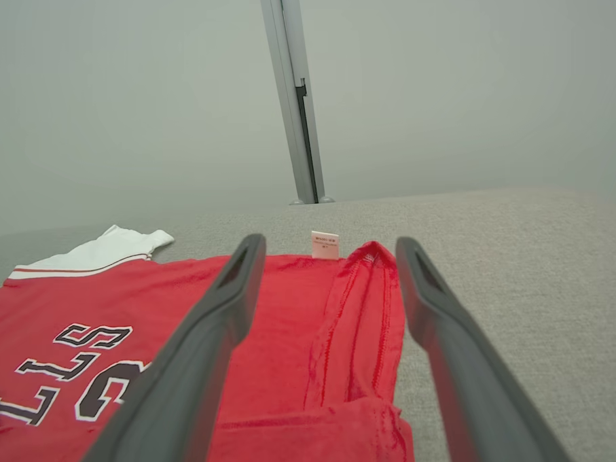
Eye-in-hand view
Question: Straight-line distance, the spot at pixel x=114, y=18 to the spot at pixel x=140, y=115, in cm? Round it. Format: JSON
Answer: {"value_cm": 18}

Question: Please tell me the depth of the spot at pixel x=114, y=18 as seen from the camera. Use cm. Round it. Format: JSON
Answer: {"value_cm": 64}

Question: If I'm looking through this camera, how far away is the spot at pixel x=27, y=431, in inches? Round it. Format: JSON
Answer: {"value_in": 9}

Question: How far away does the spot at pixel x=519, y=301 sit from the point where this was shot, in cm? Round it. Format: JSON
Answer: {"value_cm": 24}

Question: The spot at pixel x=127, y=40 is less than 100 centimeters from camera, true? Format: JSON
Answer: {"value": true}

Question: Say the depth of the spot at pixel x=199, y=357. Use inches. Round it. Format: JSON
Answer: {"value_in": 3}

